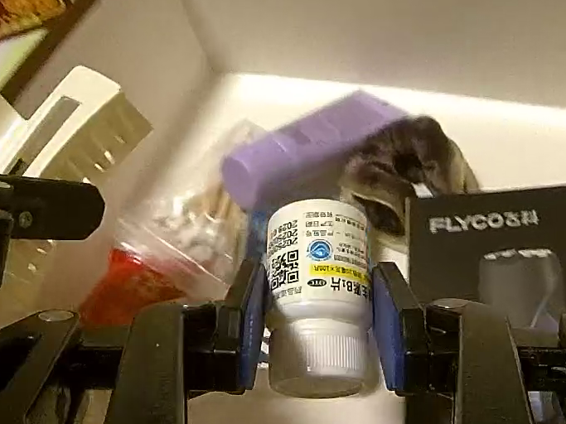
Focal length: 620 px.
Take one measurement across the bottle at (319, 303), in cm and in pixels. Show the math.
Actual size ≈ 4.5 cm
Opposite edges: (314, 199), (324, 398)
Size in the image = √((324 − 314)² + (398 − 199)²) = 199 px
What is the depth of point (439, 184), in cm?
26.7
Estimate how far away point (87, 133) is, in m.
0.19
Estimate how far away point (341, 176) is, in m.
0.29
